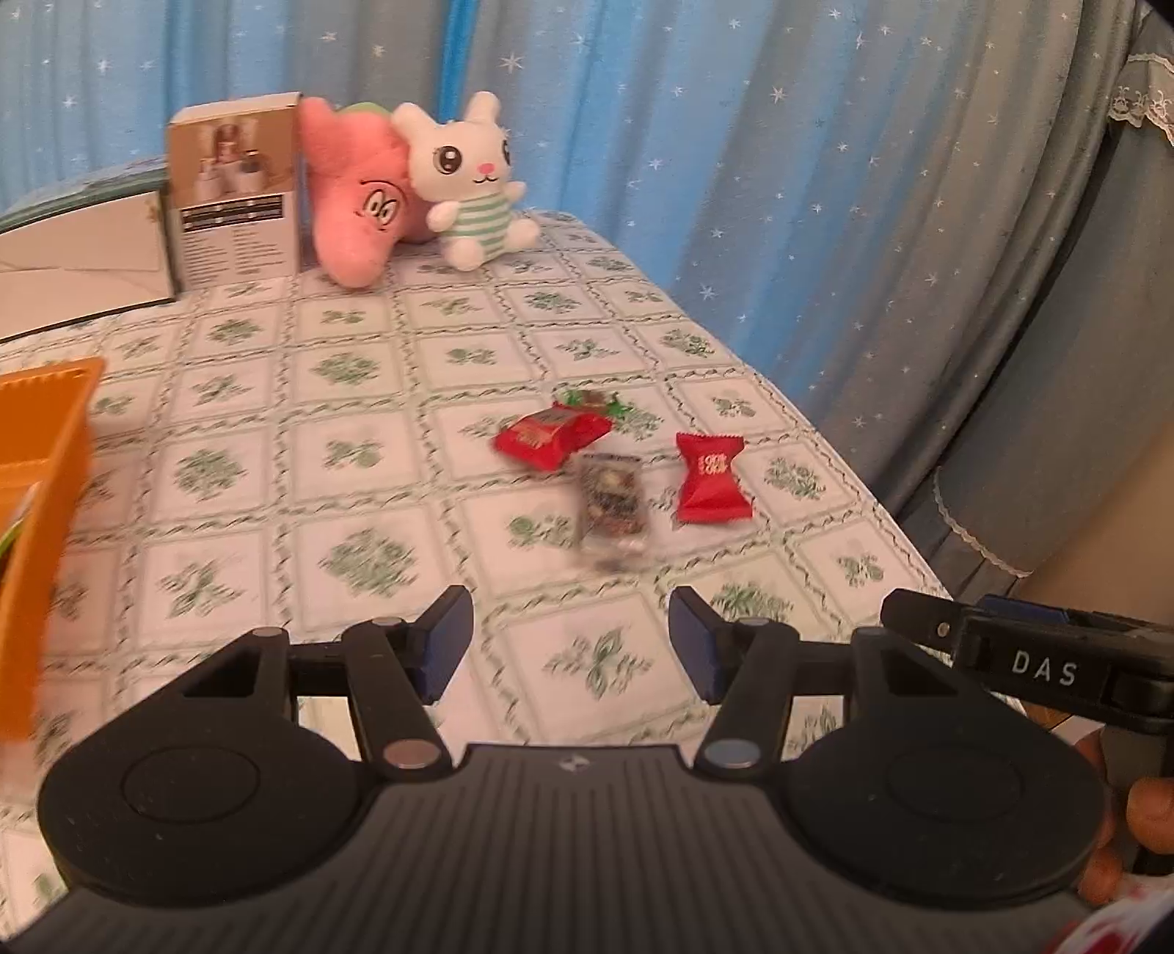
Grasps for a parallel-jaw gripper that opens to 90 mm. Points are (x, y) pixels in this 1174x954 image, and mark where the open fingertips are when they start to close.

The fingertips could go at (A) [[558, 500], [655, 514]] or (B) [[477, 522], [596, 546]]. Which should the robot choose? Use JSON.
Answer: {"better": "A", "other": "finger_hits_object"}

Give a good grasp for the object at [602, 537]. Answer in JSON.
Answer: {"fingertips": [[559, 508], [655, 518]]}

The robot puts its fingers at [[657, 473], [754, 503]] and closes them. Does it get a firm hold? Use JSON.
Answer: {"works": true}

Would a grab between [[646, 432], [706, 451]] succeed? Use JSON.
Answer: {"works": false, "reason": "finger_hits_object"}

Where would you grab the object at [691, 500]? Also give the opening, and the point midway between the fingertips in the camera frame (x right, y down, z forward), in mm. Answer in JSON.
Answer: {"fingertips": [[645, 452], [761, 509]], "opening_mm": 88, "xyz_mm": [87, 11, 362]}

